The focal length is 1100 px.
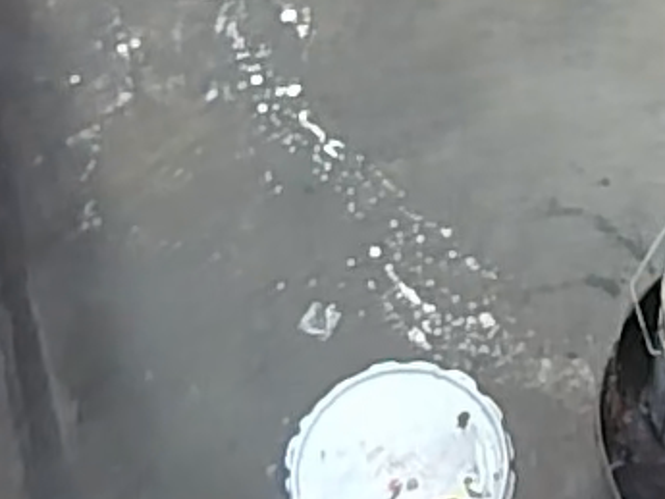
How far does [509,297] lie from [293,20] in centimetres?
60.6

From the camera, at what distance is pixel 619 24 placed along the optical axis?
1799 millimetres

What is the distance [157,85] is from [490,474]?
83.6 centimetres

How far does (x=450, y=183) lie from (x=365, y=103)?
0.689ft

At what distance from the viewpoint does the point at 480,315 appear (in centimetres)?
161.6

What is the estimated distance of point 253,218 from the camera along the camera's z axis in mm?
1747

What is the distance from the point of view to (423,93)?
5.844ft

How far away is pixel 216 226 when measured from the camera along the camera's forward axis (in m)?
1.759

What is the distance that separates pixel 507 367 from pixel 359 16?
665 mm

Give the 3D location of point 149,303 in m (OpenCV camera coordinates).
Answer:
(-0.256, 0.079, 1.732)

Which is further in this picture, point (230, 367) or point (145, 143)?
point (145, 143)

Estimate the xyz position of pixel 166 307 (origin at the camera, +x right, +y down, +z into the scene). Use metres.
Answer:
(-0.230, 0.085, 1.722)

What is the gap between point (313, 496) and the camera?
1.546m

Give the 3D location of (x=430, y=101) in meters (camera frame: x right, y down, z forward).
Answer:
(0.161, -0.238, 1.773)

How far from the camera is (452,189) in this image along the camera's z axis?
1.700 m

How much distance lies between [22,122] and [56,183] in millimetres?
128

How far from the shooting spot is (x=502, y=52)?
178.5cm

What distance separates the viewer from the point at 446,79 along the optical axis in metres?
1.781

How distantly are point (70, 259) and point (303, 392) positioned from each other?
1.375ft

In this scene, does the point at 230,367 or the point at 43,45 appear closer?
the point at 230,367
